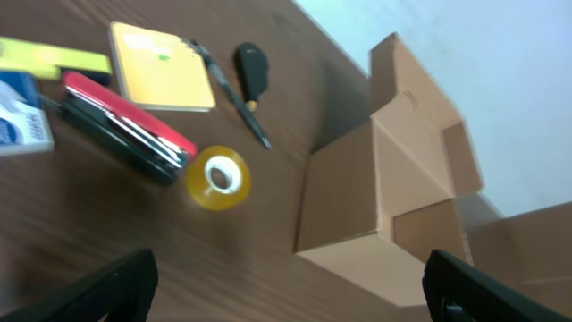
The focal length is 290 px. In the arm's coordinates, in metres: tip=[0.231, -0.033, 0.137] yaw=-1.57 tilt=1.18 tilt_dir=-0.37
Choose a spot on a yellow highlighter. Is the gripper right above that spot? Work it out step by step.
Yellow highlighter: at (45, 59)
Where the gripper would land: (133, 304)
Offset right in the image ~ -0.106 m
Offset up in the image ~ 0.142 m
Image right, in the arm's axes = (cos(yaw), sin(yaw)) = (cos(-1.57), sin(-1.57)) = (0.001, -1.000)
Image up, in the arm's axes = (-sin(yaw), cos(yaw)) = (1.000, 0.001)
Move = offset right * image right + offset up * image up = -0.106 * (0.001, -1.000) + 0.142 * (1.000, 0.001) = (0.142, 0.106) m
New position = tip + move = (0.231, -0.033) + (0.142, 0.106) = (0.373, 0.073) m
Distance to move = sqrt(0.142**2 + 0.106**2) = 0.177 m
Lined up (within 0.02 m)? 0.177 >= 0.02, so no
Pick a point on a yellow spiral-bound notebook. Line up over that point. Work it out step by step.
Yellow spiral-bound notebook: at (159, 67)
Where the gripper would land: (133, 304)
Offset right in the image ~ -0.038 m (as if seen from straight overhead; perspective puts the point's pixel right of the landing spot)
Offset up in the image ~ 0.190 m
Image right, in the arm's axes = (cos(yaw), sin(yaw)) = (cos(-1.57), sin(-1.57)) = (0.001, -1.000)
Image up, in the arm's axes = (-sin(yaw), cos(yaw)) = (1.000, 0.001)
Move = offset right * image right + offset up * image up = -0.038 * (0.001, -1.000) + 0.190 * (1.000, 0.001) = (0.190, 0.038) m
New position = tip + move = (0.231, -0.033) + (0.190, 0.038) = (0.421, 0.005) m
Distance to move = sqrt(0.190**2 + 0.038**2) = 0.194 m
Lined up already (within 0.02 m)? 0.194 >= 0.02, so no
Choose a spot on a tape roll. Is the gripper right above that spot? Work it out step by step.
Tape roll: at (217, 197)
Where the gripper would land: (133, 304)
Offset right in the image ~ 0.039 m
Offset up in the image ~ 0.085 m
Image right, in the arm's axes = (cos(yaw), sin(yaw)) = (cos(-1.57), sin(-1.57)) = (0.001, -1.000)
Image up, in the arm's axes = (-sin(yaw), cos(yaw)) = (1.000, 0.001)
Move = offset right * image right + offset up * image up = 0.039 * (0.001, -1.000) + 0.085 * (1.000, 0.001) = (0.085, -0.039) m
New position = tip + move = (0.231, -0.033) + (0.085, -0.039) = (0.316, -0.072) m
Distance to move = sqrt(0.085**2 + (-0.039)**2) = 0.094 m
Lined up (within 0.02 m)? 0.094 >= 0.02, so no
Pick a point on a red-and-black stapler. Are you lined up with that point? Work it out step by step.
Red-and-black stapler: at (139, 139)
Where the gripper would land: (133, 304)
Offset right in the image ~ -0.033 m (as if seen from straight overhead; perspective puts the point's pixel right of the landing spot)
Offset up in the image ~ 0.109 m
Image right, in the arm's axes = (cos(yaw), sin(yaw)) = (cos(-1.57), sin(-1.57)) = (0.001, -1.000)
Image up, in the arm's axes = (-sin(yaw), cos(yaw)) = (1.000, 0.001)
Move = offset right * image right + offset up * image up = -0.033 * (0.001, -1.000) + 0.109 * (1.000, 0.001) = (0.109, 0.033) m
New position = tip + move = (0.231, -0.033) + (0.109, 0.033) = (0.340, 0.000) m
Distance to move = sqrt(0.109**2 + 0.033**2) = 0.114 m
Lined up (within 0.02 m)? 0.114 >= 0.02, so no
